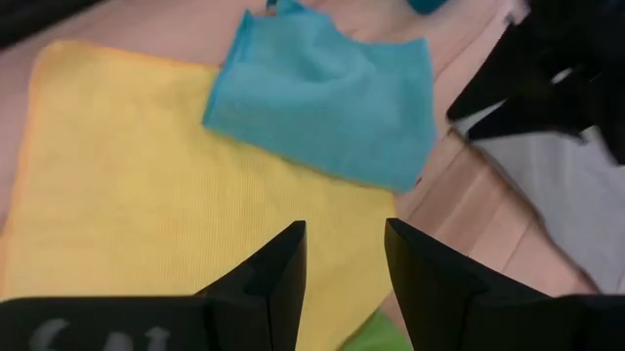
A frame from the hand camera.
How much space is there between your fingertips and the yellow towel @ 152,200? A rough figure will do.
Around 19 cm
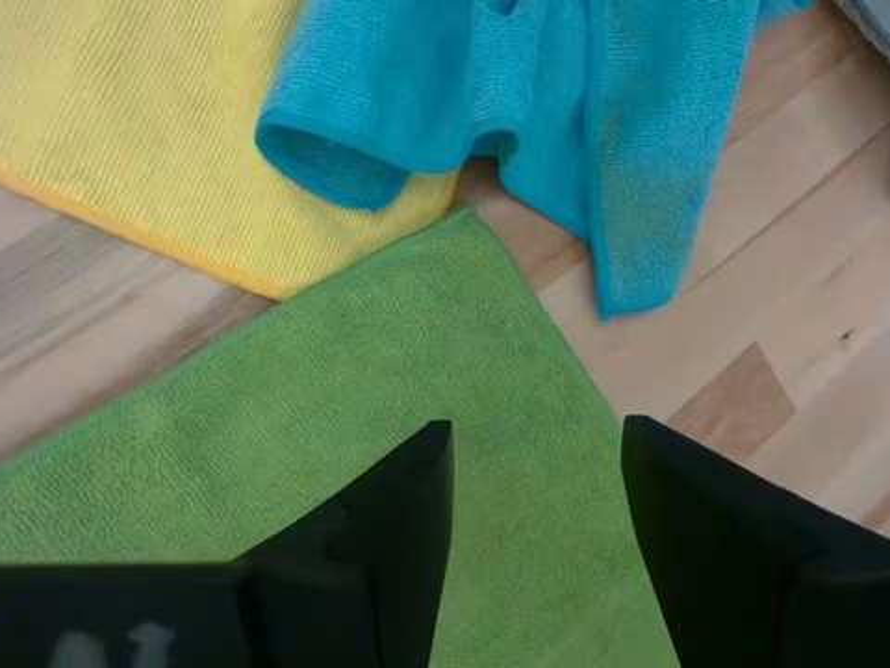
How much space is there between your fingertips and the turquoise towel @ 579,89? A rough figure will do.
Around 19 cm
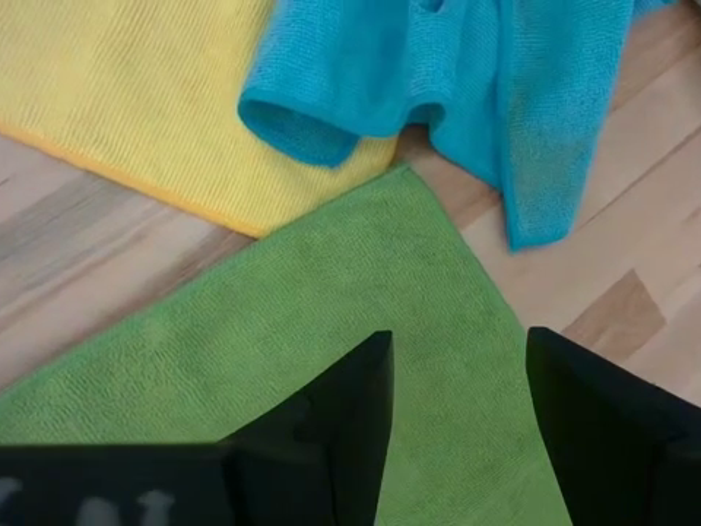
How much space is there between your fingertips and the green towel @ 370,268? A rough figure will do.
Around 15 cm
